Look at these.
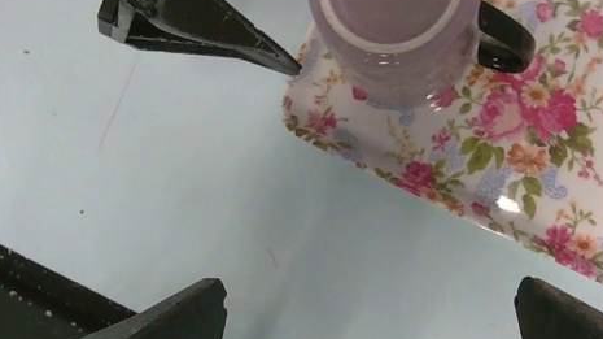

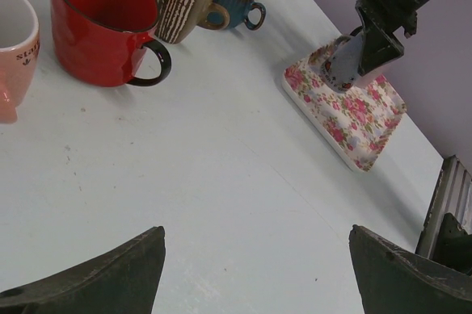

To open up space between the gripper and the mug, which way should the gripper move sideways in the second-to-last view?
left

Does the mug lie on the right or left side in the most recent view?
left

